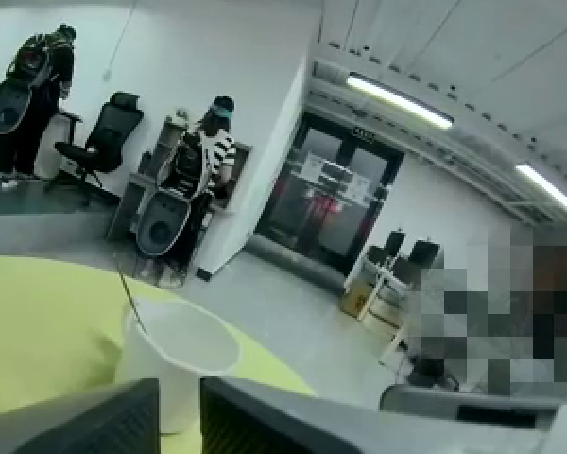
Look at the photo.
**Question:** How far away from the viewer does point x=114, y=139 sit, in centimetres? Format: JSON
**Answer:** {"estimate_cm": 235.2}

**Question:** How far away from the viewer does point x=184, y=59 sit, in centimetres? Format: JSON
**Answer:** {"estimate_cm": 259.9}

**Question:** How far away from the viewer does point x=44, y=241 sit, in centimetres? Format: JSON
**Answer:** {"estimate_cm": 160.6}

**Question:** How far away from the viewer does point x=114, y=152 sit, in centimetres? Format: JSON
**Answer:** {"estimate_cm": 237.1}

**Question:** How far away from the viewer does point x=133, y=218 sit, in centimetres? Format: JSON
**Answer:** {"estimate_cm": 262.1}

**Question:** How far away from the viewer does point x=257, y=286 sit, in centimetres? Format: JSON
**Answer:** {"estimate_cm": 345.7}

